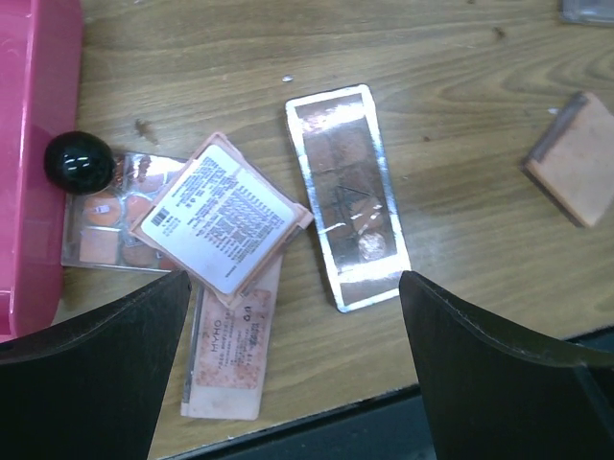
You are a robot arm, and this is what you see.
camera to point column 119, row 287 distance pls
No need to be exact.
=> 21 centimeters.
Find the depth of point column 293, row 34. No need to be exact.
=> 22 centimeters.
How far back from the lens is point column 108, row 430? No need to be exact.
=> 9 centimeters.
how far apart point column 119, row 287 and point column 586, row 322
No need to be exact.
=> 32 centimeters.
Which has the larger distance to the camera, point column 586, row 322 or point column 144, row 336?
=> Point column 586, row 322.
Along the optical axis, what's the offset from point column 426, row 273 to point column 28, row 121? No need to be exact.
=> -9 centimeters.
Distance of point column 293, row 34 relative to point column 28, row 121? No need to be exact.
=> 14 centimeters.
